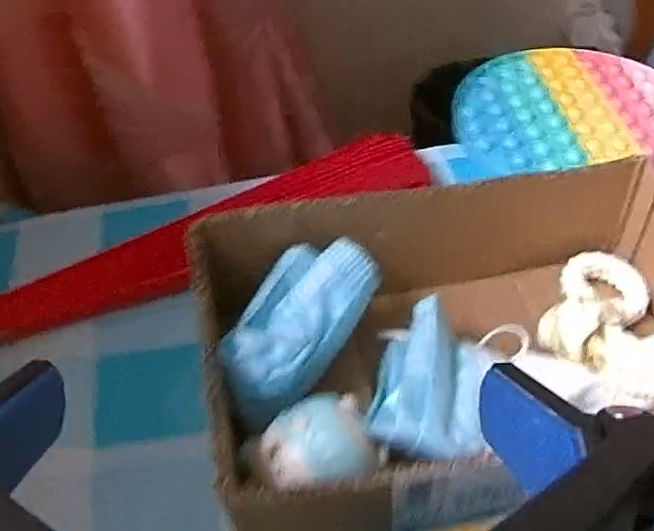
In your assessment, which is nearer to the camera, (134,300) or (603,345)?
(603,345)

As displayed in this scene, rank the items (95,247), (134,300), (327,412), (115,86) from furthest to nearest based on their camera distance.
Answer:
(115,86), (95,247), (134,300), (327,412)

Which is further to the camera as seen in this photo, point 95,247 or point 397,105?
point 397,105

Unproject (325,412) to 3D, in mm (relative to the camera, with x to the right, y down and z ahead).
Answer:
(0, 55, 259)

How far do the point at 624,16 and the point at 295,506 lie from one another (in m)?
1.24

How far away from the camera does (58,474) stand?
0.990ft

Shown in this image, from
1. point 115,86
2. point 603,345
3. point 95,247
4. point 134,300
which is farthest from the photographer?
point 115,86

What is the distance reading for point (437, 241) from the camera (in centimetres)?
34.2

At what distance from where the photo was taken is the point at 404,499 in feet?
0.79

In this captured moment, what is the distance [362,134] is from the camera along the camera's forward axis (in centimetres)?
125.6

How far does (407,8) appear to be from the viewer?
3.615ft

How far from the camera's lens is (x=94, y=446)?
31.4 centimetres

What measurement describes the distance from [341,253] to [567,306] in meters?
0.10

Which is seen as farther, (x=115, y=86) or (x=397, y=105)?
(x=397, y=105)

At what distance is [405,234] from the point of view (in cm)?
33.5

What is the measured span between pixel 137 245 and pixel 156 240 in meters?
0.01

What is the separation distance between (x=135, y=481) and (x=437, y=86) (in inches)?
39.86

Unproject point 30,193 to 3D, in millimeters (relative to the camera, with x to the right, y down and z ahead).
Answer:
(-260, -60, 576)

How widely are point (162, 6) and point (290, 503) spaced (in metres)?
0.33

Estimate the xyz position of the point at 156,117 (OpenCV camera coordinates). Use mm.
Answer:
(-119, -103, 471)

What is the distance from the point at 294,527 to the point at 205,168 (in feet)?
1.09

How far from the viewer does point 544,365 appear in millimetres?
292

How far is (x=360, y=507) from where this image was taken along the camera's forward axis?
23.9 centimetres
